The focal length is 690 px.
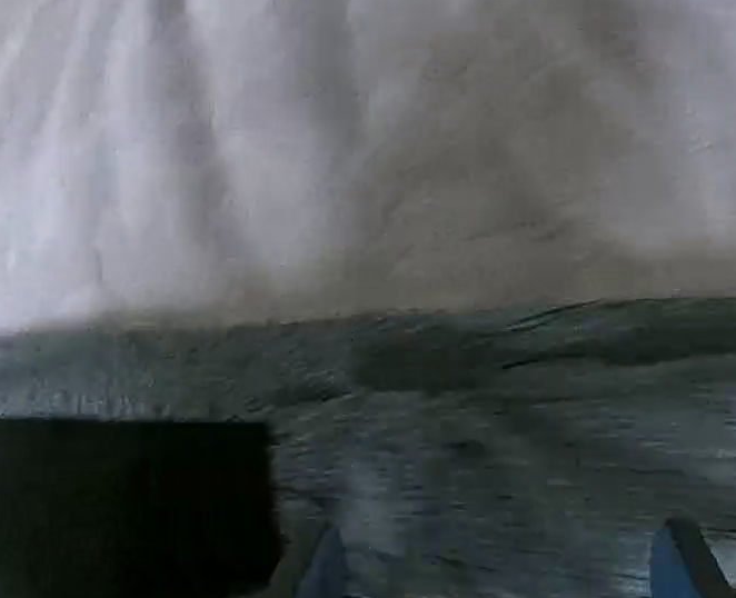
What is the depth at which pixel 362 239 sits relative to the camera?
7.64 inches

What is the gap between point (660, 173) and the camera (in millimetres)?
164

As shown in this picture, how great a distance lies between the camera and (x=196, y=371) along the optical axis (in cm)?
20.3

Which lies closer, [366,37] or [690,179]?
[690,179]

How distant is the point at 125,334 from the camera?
0.226m

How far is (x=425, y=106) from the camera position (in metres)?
0.205

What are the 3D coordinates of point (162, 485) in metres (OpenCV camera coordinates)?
(-0.063, 0.054, 0.196)

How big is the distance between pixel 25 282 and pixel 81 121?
0.078 metres

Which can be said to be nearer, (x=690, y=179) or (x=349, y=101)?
(x=690, y=179)

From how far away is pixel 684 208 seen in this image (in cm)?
15.7

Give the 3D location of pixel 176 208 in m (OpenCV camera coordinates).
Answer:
(-0.068, -0.032, 0.234)

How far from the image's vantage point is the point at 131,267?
0.235 metres

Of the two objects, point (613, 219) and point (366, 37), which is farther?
point (366, 37)

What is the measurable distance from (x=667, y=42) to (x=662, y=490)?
0.425ft

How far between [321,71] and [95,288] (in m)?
0.113

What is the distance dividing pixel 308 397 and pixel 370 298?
31 millimetres

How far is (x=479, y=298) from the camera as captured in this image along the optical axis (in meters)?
0.173

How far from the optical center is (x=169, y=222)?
0.233 metres

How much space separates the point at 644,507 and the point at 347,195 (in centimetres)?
12.1

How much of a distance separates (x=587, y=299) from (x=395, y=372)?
1.99 inches

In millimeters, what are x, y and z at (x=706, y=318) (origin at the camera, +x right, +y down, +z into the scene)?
(75, 4, 141)
